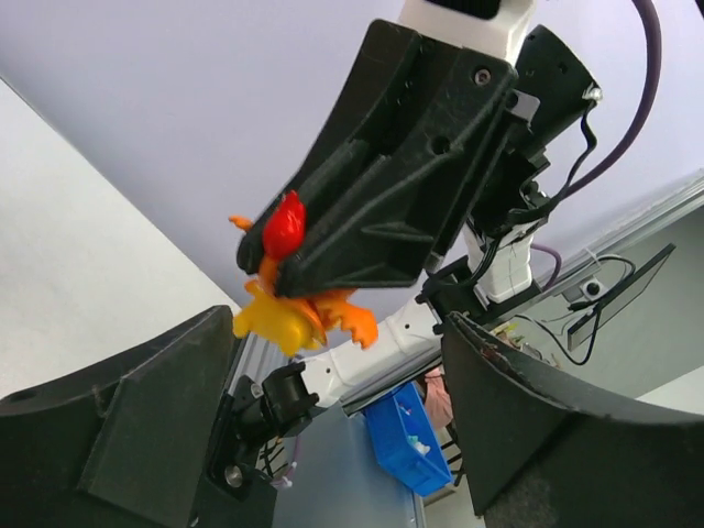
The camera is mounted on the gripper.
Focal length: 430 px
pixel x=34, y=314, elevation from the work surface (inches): 0.0
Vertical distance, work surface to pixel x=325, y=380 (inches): 6.6
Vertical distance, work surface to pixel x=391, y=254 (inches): 15.8
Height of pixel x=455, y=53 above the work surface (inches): 18.5
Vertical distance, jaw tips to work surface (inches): 14.9
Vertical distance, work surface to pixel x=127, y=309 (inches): 0.0
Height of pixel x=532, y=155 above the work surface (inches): 19.5
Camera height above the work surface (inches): 17.0
